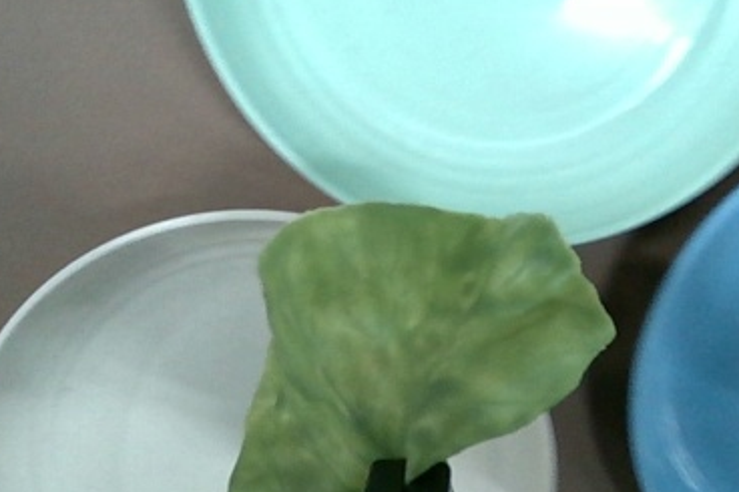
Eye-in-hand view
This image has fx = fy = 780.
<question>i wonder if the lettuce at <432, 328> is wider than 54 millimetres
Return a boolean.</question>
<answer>true</answer>
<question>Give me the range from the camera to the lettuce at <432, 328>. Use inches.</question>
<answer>6.0 inches</answer>
